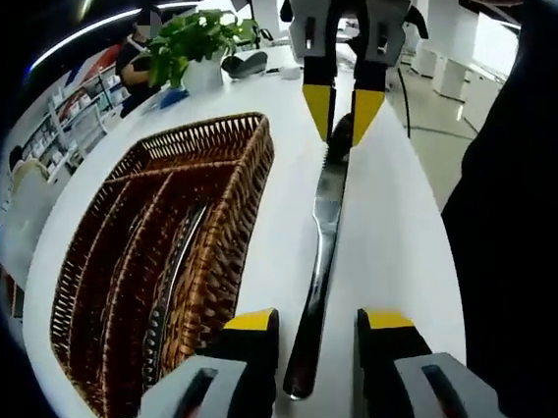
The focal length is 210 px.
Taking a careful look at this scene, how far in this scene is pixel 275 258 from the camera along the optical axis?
167 millimetres

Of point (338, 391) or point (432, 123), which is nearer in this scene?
point (338, 391)

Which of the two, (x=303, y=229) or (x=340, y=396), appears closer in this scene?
(x=340, y=396)

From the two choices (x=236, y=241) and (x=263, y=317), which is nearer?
(x=263, y=317)

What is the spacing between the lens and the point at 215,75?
0.57 m

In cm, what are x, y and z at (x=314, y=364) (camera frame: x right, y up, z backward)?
(1.9, -9.9, -10.3)

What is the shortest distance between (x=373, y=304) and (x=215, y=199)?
0.18m

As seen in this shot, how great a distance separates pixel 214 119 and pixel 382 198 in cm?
22.8

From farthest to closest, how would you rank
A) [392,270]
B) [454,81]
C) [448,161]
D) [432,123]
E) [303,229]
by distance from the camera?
1. [454,81]
2. [432,123]
3. [448,161]
4. [303,229]
5. [392,270]

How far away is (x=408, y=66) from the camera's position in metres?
3.11

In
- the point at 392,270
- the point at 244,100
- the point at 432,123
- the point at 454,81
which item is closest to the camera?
the point at 392,270

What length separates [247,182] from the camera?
0.577 feet

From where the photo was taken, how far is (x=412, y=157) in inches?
8.60

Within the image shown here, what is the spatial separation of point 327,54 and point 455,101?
357.8 centimetres

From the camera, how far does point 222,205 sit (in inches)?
5.58

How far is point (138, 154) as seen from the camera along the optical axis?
292 millimetres

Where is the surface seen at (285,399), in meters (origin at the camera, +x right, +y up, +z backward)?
(-0.002, -0.126, -0.094)

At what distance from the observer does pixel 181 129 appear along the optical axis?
0.866ft

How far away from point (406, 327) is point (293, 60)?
0.95 m

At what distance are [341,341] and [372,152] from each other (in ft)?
0.70

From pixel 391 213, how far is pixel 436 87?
11.681 ft

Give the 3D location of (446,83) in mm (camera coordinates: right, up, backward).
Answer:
(2345, 1953, -1876)

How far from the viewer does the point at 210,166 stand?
0.18 meters
